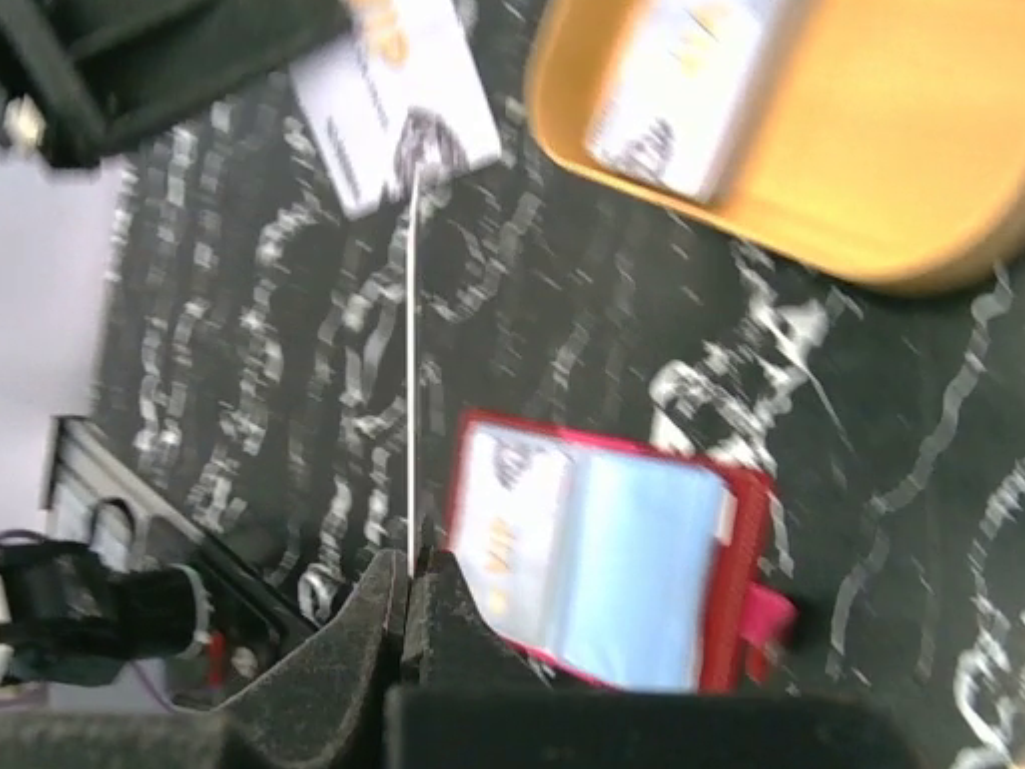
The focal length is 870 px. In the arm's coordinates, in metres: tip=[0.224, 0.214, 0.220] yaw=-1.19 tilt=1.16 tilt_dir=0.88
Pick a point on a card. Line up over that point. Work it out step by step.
Card: pixel (390, 88)
Spot straight below the gripper: (879, 541)
Gap right in the picture ≈ -0.080 m
Gap up in the picture ≈ 0.136 m
Picture right, in the arm's axes = (cos(yaw), sin(yaw)) = (cos(-1.19), sin(-1.19)) = (0.372, -0.928)
Picture up, in the arm's axes = (-sin(yaw), cos(yaw)) = (0.928, 0.372)
Move = gap right × picture right + gap up × picture up = -0.080 × (0.372, -0.928) + 0.136 × (0.928, 0.372) = (0.096, 0.125) m
New position = tip + move = (0.224, 0.214) + (0.096, 0.125) = (0.320, 0.339) m
Length of the move = √(0.096² + 0.125²) = 0.158 m
Lined up already (within 0.02 m)? 0.158 ≥ 0.02, so no
